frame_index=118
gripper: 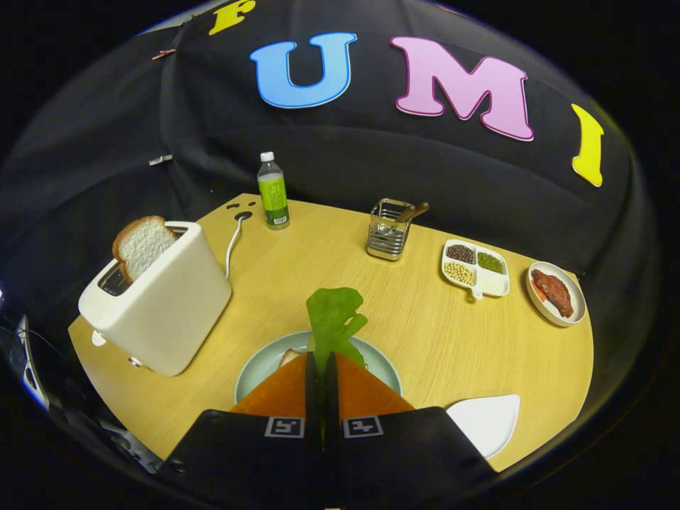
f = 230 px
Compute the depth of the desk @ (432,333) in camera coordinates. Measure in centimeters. around 32.0 cm
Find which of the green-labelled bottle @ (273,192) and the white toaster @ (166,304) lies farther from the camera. the green-labelled bottle
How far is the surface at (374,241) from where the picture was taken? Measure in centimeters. around 46.9 cm
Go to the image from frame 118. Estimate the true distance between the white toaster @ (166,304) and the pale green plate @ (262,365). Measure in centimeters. around 14.9 cm
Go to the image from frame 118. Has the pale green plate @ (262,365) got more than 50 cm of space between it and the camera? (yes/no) no
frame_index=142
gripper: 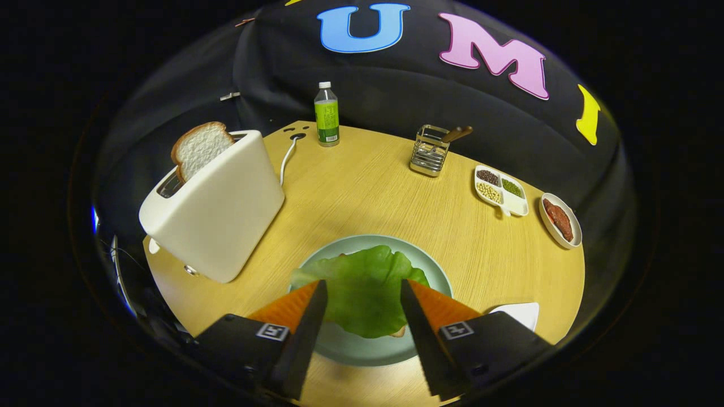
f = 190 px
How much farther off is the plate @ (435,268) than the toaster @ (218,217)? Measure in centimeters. around 5.6 cm
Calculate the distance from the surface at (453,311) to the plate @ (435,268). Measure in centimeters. around 14.1 cm
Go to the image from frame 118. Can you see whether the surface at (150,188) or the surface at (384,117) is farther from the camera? the surface at (150,188)
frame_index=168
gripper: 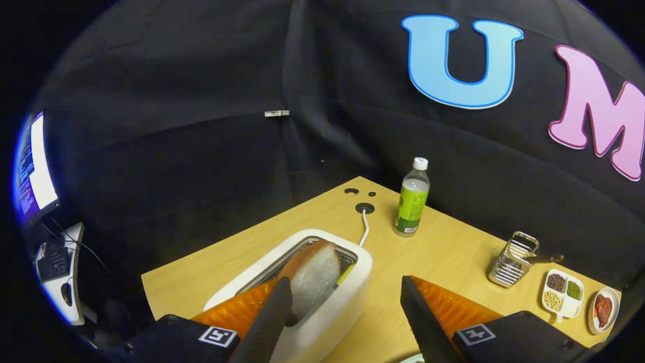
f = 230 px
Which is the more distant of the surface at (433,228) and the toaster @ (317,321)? the surface at (433,228)
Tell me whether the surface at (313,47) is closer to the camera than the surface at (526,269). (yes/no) no
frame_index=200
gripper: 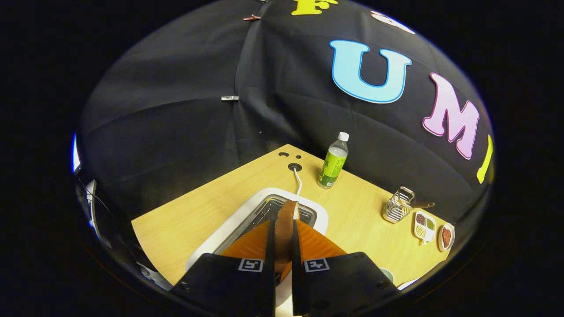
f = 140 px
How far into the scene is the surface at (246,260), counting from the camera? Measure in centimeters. around 6.4 cm
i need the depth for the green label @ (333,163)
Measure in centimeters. around 41.5 cm
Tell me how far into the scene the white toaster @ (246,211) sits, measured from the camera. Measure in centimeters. around 17.5 cm
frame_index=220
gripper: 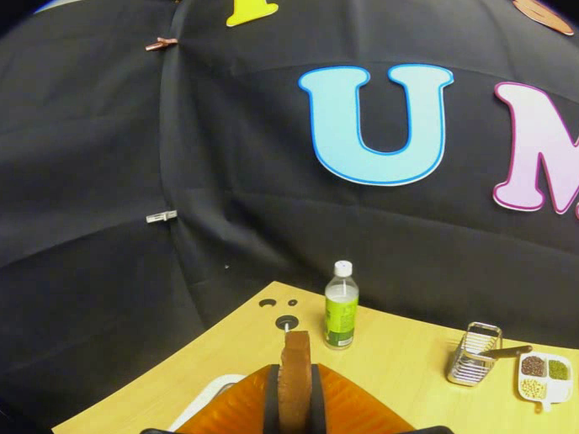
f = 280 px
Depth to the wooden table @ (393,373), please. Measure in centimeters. around 40.9 cm
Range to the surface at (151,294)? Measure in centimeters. around 73.9 cm
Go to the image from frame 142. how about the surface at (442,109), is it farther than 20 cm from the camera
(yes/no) yes
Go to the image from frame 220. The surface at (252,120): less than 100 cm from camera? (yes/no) yes
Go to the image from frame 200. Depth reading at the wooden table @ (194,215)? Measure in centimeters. around 29.4 cm
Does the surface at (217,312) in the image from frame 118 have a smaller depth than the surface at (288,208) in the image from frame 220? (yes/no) yes
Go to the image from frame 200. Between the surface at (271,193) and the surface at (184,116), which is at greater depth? the surface at (184,116)
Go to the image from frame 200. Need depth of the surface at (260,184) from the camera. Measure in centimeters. around 44.9 cm
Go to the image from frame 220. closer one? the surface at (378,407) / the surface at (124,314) the surface at (378,407)
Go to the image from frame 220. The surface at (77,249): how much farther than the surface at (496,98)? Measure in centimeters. around 17.2 cm
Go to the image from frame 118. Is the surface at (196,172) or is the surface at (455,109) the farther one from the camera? the surface at (196,172)
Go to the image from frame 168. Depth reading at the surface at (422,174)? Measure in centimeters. around 44.3 cm
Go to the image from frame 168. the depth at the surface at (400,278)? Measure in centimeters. around 39.0 cm
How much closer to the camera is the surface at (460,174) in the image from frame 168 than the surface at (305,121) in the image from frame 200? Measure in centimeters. 8.8 cm
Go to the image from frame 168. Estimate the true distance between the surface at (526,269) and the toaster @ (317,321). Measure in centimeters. around 41.9 cm
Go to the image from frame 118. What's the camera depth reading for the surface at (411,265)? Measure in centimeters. around 46.3 cm
